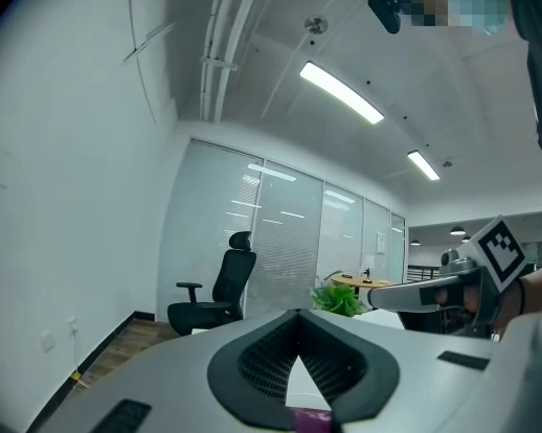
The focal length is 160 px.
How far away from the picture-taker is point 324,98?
86.19 inches

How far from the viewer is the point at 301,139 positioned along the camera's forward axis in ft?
8.56

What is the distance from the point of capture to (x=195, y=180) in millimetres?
1961

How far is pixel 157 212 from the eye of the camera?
67.92 inches

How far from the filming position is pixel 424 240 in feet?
10.64

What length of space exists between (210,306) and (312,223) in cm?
191.7

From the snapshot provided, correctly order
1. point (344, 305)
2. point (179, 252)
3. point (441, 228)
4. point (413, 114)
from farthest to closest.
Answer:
point (441, 228)
point (413, 114)
point (179, 252)
point (344, 305)

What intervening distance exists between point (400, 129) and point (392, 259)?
2948 mm

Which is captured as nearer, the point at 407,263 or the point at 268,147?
the point at 268,147

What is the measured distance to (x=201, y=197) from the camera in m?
1.96

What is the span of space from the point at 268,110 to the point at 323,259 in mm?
2684

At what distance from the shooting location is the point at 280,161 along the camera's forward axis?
2400 mm

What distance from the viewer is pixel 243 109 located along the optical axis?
233.2cm

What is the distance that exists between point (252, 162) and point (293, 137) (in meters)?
0.90

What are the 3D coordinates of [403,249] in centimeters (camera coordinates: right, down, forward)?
(355.7, 83.5, 332.6)

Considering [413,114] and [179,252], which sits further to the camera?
[413,114]

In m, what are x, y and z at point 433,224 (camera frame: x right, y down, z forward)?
(3.963, 0.092, 2.696)

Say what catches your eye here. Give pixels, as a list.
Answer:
- eggplant (312,424)
